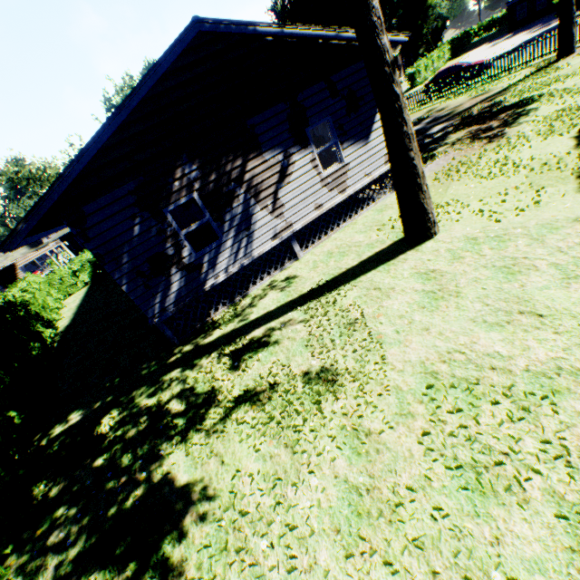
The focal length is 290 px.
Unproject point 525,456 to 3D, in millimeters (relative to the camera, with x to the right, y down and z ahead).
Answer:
(2643, 1869, 3260)

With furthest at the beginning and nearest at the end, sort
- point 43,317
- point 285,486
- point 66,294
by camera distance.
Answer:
1. point 66,294
2. point 43,317
3. point 285,486

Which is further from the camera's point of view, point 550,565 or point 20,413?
point 20,413

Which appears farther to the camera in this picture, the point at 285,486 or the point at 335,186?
the point at 335,186

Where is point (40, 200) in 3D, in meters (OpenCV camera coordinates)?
(-5.37, -1.92, 6.24)

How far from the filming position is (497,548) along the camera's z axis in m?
2.80

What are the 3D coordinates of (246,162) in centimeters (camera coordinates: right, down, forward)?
(-129, -375, 854)

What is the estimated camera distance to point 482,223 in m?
7.18

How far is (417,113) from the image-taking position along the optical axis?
22.6 metres

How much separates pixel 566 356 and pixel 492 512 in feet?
7.63

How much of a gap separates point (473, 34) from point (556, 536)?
86.9 metres

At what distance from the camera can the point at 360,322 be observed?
6.16 meters

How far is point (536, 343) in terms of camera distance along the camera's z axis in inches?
166

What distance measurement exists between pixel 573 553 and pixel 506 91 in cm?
2126

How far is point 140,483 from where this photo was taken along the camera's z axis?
5.33 metres

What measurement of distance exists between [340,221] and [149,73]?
7.43 m

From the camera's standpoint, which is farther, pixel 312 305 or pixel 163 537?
pixel 312 305

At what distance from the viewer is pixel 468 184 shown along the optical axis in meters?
9.20

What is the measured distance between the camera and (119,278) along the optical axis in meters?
7.85

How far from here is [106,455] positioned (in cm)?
634

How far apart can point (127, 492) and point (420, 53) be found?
6757 centimetres

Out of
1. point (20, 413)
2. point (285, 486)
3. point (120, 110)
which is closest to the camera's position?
point (285, 486)

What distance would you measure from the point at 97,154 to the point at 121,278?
308cm
